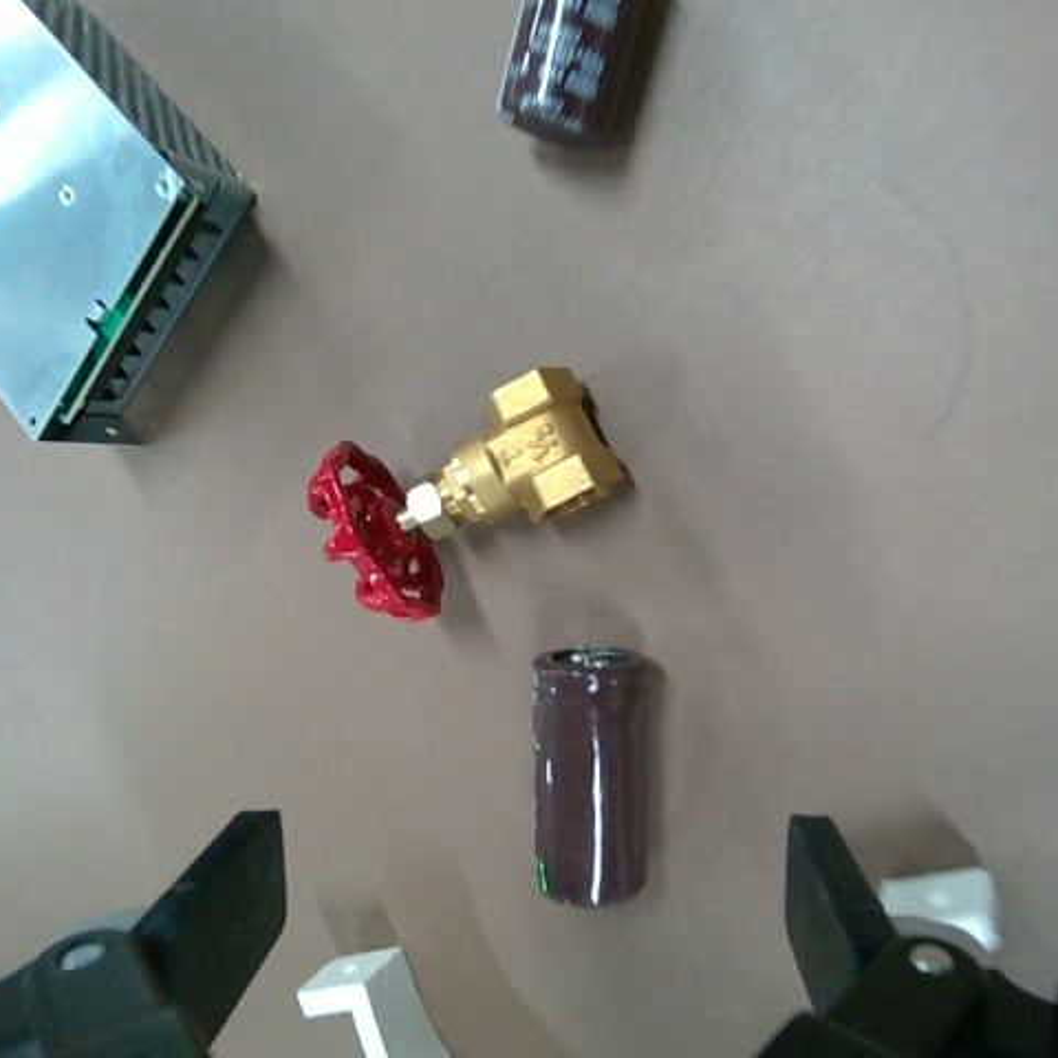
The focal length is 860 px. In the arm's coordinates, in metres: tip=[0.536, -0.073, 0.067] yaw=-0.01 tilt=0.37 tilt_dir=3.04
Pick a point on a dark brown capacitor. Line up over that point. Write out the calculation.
Dark brown capacitor: at (591, 779)
Where the gripper would land: (631, 769)
Offset right in the image ≈ -0.009 m
Offset up in the image ≈ -0.001 m
Image right, in the arm's axes = (cos(yaw), sin(yaw)) = (cos(-0.01), sin(-0.01)) = (1.000, -0.010)
Image up, in the arm's axes = (-sin(yaw), cos(yaw)) = (0.010, 1.000)
Move = offset right × image right + offset up × image up = -0.009 × (1.000, -0.010) + (-0.001) × (0.010, 1.000) = (-0.009, -0.001) m
Target = tip + move = (0.536, -0.073) + (-0.009, -0.001) = (0.527, -0.074) m
Length of the move = √((-0.009)² + (-0.001)²) = 0.009 m
Lined up before the move (within 0.02 m)? 0.009 < 0.02, so yes
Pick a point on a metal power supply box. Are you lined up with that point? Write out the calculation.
Metal power supply box: at (54, 223)
Where the gripper would land: (631, 769)
Offset right in the image ≈ -0.173 m
Offset up in the image ≈ 0.154 m
Image right, in the arm's axes = (cos(yaw), sin(yaw)) = (cos(-0.01), sin(-0.01)) = (1.000, -0.010)
Image up, in the arm's axes = (-sin(yaw), cos(yaw)) = (0.010, 1.000)
Move = offset right × image right + offset up × image up = -0.173 × (1.000, -0.010) + 0.154 × (0.010, 1.000) = (-0.171, 0.156) m
Target = tip + move = (0.536, -0.073) + (-0.171, 0.156) = (0.365, 0.083) m
Length of the move = √((-0.171)² + 0.156²) = 0.231 m
Lined up (within 0.02 m)? 0.231 ≥ 0.02, so no
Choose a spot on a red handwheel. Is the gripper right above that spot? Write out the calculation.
Red handwheel: at (395, 576)
Where the gripper would land: (631, 769)
Offset right in the image ≈ -0.058 m
Offset up in the image ≈ 0.050 m
Image right, in the arm's axes = (cos(yaw), sin(yaw)) = (cos(-0.01), sin(-0.01)) = (1.000, -0.010)
Image up, in the arm's axes = (-sin(yaw), cos(yaw)) = (0.010, 1.000)
Move = offset right × image right + offset up × image up = -0.058 × (1.000, -0.010) + 0.050 × (0.010, 1.000) = (-0.058, 0.051) m
Target = tip + move = (0.536, -0.073) + (-0.058, 0.051) = (0.478, -0.022) m
Length of the move = √((-0.058)² + 0.051²) = 0.077 m
Lined up (within 0.02 m)? 0.077 ≥ 0.02, so no
